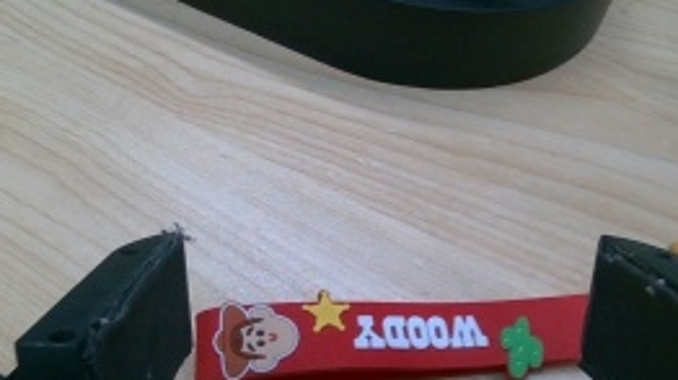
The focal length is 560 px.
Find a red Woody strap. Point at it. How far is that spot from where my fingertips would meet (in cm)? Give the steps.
Where the fingertips would meet: pixel (385, 280), depth ≈ 11.2 cm
Red Woody strap: pixel (291, 345), depth ≈ 11.9 cm
Forward = object depth - fingertip depth = 11.9 - 11.2 = 0.7 cm
Right of the fingertips ≈ -1.9 cm
Down from the fingertips ≈ 1.4 cm
Straight-line distance = √(forward² + right² + down²) = √(0.7² + (-1.9)² + 1.4²) = 2.5 cm
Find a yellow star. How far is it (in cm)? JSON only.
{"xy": [327, 311], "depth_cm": 12.5}
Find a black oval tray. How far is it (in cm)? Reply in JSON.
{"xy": [423, 11], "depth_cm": 16.5}
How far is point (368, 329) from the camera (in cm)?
12.5
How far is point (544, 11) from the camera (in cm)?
17.0
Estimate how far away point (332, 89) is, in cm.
18.6
